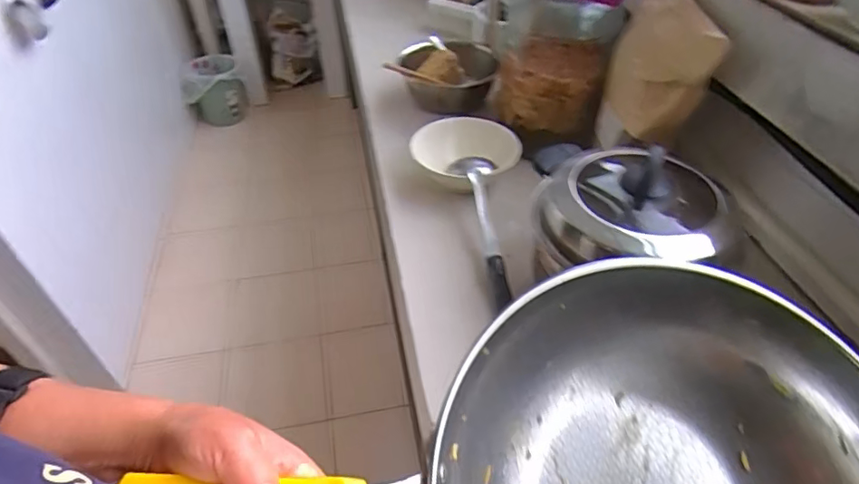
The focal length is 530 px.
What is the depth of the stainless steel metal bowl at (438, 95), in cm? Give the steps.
Opposite edges: (395, 62), (498, 62)
Physical span ≈ 22.9 cm
Span in the image = 498 - 395 = 103 px
Distance = focal length · physical span / span in the image = 530 · 22.9 / 103 = 117.8 cm
